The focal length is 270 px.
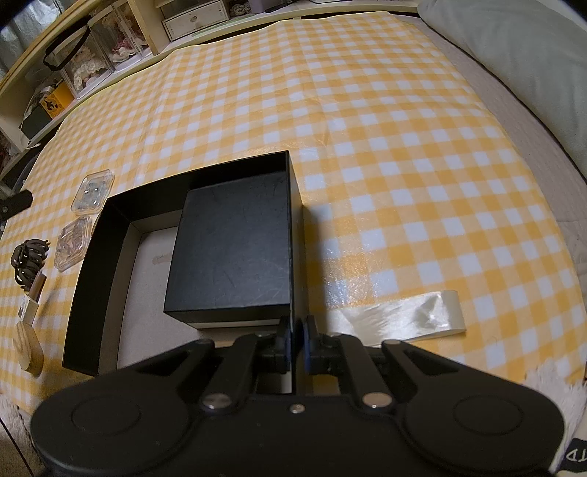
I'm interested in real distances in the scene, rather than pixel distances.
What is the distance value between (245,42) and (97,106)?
0.400 m

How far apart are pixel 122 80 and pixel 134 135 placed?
324 mm

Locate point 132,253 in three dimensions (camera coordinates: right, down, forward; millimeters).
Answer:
(-181, -1, 258)

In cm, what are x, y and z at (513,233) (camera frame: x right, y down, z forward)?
(20.6, -2.1, 20.1)

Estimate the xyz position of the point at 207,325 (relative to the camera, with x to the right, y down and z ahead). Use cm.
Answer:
(-6.9, 5.4, 19.3)

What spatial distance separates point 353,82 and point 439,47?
0.820 ft

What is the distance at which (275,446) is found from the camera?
0.139 feet

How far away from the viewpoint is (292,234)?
6.72 inches

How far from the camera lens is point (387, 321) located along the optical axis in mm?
187

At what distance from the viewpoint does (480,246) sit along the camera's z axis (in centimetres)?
20.2

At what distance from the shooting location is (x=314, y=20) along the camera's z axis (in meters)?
0.438

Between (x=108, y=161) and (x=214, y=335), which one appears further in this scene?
(x=108, y=161)

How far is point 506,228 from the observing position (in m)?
0.204

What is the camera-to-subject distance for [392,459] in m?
0.037

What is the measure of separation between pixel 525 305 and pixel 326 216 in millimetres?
200

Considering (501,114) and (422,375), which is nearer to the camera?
(422,375)

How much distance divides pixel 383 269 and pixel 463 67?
421mm

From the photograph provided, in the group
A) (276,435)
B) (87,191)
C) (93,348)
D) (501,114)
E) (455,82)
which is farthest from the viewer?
(87,191)

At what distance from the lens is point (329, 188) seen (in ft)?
0.844

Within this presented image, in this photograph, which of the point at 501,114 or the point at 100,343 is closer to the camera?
the point at 100,343

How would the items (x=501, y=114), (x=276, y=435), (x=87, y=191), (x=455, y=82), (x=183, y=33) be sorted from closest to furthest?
1. (x=276, y=435)
2. (x=501, y=114)
3. (x=455, y=82)
4. (x=87, y=191)
5. (x=183, y=33)

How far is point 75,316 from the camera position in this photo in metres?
0.169

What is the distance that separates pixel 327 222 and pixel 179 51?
1.891 ft
